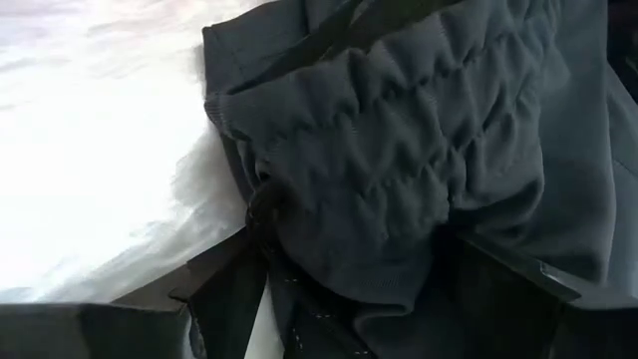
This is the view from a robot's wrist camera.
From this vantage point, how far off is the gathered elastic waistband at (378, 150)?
8.7 cm
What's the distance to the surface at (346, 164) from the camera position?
8.8 cm
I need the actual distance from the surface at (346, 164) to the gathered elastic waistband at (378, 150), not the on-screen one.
0.9 cm
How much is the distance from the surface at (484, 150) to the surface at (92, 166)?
11.0 cm
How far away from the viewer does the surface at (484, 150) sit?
9.4 cm
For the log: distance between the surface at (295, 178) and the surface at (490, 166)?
5.8 cm
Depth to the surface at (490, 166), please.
9.6 cm
